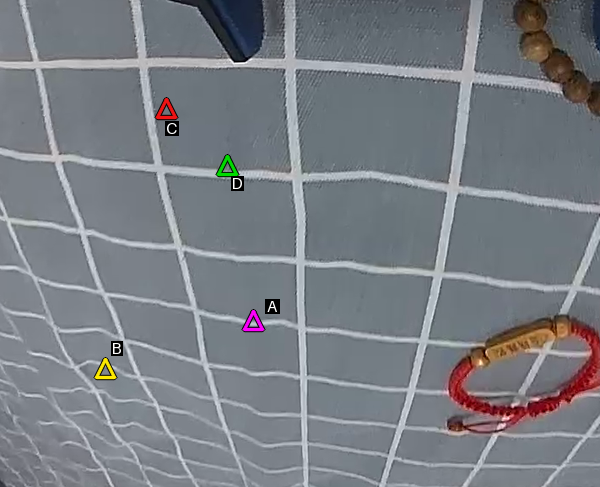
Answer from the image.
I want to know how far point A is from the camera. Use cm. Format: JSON {"answer_cm": 21.7}
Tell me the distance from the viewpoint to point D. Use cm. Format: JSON {"answer_cm": 16.8}
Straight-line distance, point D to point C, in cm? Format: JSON {"answer_cm": 2.8}
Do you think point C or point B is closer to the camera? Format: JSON {"answer": "point C"}
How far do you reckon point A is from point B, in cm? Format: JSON {"answer_cm": 13.0}
